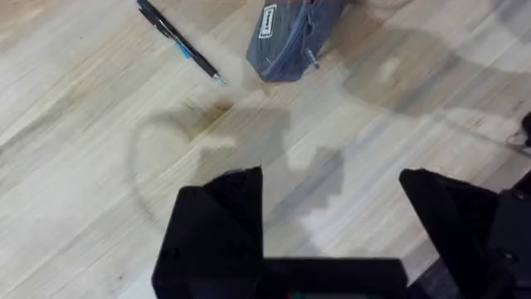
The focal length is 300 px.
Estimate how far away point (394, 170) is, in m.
0.428
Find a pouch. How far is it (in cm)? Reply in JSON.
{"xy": [289, 37], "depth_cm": 31.5}
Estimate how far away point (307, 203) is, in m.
0.411
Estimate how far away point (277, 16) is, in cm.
33.2
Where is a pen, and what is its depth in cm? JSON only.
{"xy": [180, 41], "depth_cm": 37.2}
